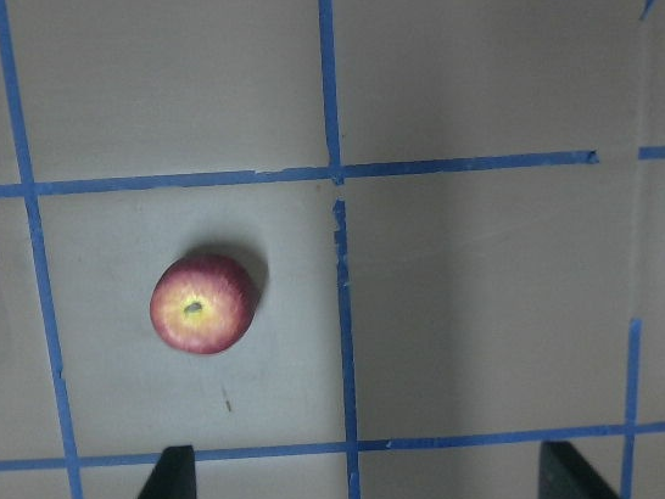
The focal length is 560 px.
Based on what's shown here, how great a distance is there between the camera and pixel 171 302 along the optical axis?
39.6 centimetres

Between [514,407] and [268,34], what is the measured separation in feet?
1.19

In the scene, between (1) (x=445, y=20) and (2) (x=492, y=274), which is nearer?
(1) (x=445, y=20)

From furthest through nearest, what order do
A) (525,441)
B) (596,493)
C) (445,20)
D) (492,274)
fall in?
(525,441) → (492,274) → (445,20) → (596,493)

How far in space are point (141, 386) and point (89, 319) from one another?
0.07 meters

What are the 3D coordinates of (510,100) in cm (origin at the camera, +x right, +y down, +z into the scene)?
(13.6, -11.4, 43.4)

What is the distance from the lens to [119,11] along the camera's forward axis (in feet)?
1.35

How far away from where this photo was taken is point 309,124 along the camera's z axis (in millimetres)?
433

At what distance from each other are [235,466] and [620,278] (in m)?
0.36

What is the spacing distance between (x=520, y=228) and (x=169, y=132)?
0.935 feet

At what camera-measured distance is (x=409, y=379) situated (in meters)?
0.48

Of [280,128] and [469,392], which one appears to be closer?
[280,128]

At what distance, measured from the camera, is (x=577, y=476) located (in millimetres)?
126

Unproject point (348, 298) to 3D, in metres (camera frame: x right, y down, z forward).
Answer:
(0.013, 0.040, 0.462)

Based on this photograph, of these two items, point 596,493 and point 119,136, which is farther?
point 119,136

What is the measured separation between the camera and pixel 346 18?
1.374 ft

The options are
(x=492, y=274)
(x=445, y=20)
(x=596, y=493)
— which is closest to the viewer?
(x=596, y=493)

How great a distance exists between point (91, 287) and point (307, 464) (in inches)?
9.30

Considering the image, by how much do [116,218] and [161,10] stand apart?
160 millimetres

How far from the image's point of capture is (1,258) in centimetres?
44.6

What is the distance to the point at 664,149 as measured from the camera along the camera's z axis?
0.45 metres

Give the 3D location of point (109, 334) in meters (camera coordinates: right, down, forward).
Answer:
(-0.184, 0.070, 0.462)

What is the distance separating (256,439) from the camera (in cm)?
48.5
